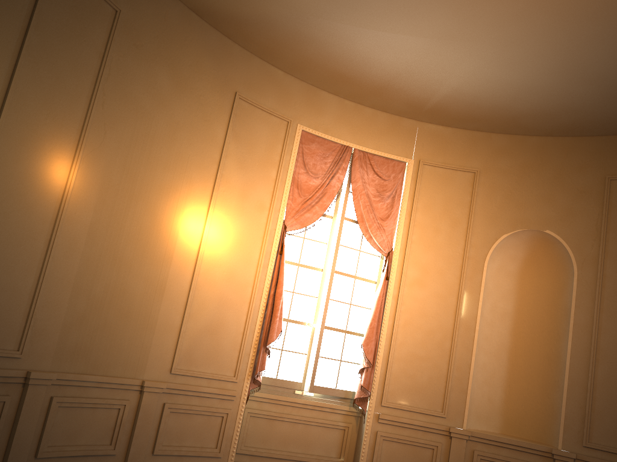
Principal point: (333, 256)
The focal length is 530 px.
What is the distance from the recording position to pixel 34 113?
369 centimetres

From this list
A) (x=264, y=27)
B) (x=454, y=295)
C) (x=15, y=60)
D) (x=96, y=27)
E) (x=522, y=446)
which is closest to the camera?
(x=15, y=60)

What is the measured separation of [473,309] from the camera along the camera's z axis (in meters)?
5.87

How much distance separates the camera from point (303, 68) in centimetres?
562

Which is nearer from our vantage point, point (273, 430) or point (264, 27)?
point (264, 27)

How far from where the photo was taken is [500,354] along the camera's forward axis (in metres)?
6.09

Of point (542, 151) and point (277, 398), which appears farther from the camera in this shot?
point (542, 151)

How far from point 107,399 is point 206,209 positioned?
74.7 inches

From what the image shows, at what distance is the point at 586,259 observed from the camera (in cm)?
564

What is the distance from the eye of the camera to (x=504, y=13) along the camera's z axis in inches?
168

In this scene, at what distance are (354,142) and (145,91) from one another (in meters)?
2.39

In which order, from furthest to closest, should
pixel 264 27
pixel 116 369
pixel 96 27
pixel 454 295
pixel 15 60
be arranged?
pixel 454 295, pixel 264 27, pixel 116 369, pixel 96 27, pixel 15 60

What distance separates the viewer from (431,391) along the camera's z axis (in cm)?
574

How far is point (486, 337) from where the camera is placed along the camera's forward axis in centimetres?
604

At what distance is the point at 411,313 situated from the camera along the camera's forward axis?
19.3ft

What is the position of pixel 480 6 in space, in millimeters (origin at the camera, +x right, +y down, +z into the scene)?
(1168, -1974, 4235)

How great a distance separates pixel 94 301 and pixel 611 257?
496 cm

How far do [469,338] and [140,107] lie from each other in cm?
400

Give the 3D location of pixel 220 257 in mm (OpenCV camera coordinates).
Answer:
(-1097, 21, 5218)

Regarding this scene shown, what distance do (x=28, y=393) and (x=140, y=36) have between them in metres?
2.98

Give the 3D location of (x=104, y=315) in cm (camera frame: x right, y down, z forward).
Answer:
(-187, 49, 437)

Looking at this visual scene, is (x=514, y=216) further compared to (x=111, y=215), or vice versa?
(x=514, y=216)

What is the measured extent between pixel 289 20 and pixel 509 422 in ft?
15.6
